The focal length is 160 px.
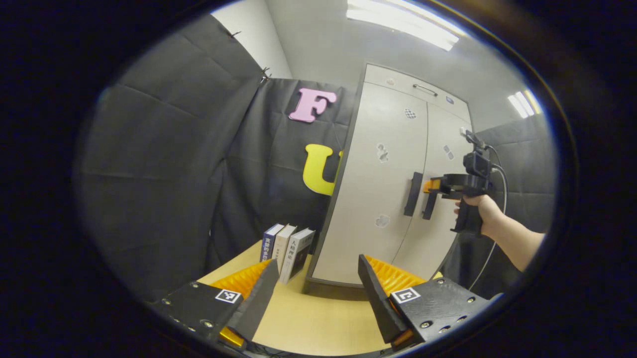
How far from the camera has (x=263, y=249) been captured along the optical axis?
51.4 cm

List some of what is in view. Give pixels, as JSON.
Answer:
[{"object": "table", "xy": [318, 323]}]

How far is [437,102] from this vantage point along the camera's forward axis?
446mm

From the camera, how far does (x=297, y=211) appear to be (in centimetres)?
96.7

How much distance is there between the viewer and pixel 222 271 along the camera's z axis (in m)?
0.48

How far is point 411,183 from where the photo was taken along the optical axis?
452mm

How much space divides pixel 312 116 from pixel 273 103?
324 mm

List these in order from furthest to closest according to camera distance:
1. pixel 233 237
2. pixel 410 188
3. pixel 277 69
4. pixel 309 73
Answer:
pixel 309 73 > pixel 277 69 > pixel 233 237 > pixel 410 188

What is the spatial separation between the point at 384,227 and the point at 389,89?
57.4cm

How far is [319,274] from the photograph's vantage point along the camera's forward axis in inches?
19.50

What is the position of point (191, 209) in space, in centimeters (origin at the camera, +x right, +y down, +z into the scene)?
(-75.1, 19.1, 71.2)

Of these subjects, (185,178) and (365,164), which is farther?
(185,178)

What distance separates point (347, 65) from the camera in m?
1.84

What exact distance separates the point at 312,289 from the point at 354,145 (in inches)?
27.04

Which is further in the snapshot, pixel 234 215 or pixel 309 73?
pixel 309 73

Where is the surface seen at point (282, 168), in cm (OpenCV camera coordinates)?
(-22.2, -8.9, 97.9)

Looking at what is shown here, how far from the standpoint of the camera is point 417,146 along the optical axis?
1.519 feet

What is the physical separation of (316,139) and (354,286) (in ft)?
3.10
